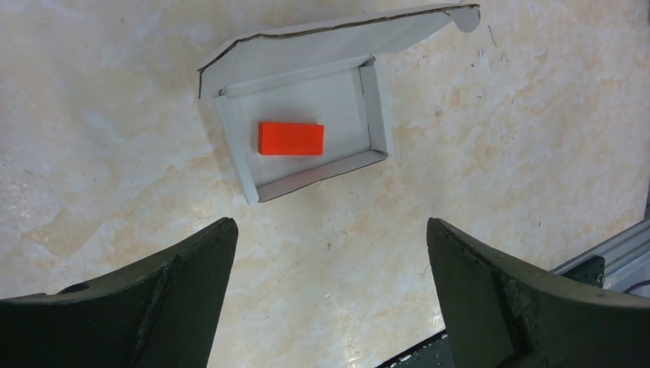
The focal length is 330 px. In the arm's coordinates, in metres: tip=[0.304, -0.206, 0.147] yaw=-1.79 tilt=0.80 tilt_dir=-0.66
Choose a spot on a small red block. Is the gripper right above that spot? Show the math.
Small red block: at (287, 138)
Going straight down, the gripper lands at: (264, 183)
Error right in the image ≈ 0.015 m
Error up in the image ≈ 0.036 m
Image right, in the arm's axes = (cos(yaw), sin(yaw)) = (cos(-1.79), sin(-1.79)) = (-0.217, -0.976)
Image up, in the arm's axes = (-sin(yaw), cos(yaw)) = (0.976, -0.217)
Move = error right × image right + error up × image up = 0.015 × (-0.217, -0.976) + 0.036 × (0.976, -0.217) = (0.032, -0.022) m
Goal = tip + move = (0.304, -0.206) + (0.032, -0.022) = (0.336, -0.228) m
Length of the move = √(0.032² + (-0.022)²) = 0.039 m
Lined up (within 0.02 m)? 0.039 ≥ 0.02, so no
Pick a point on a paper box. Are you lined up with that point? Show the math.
Paper box: at (271, 90)
Going straight down, the gripper lands at: (264, 183)
Error right in the image ≈ 0.007 m
Error up in the image ≈ 0.073 m
Image right, in the arm's axes = (cos(yaw), sin(yaw)) = (cos(-1.79), sin(-1.79)) = (-0.217, -0.976)
Image up, in the arm's axes = (-sin(yaw), cos(yaw)) = (0.976, -0.217)
Move = error right × image right + error up × image up = 0.007 × (-0.217, -0.976) + 0.073 × (0.976, -0.217) = (0.070, -0.023) m
Goal = tip + move = (0.304, -0.206) + (0.070, -0.023) = (0.374, -0.229) m
Length of the move = √(0.070² + (-0.023)²) = 0.074 m
Lined up (within 0.02 m)? 0.074 ≥ 0.02, so no
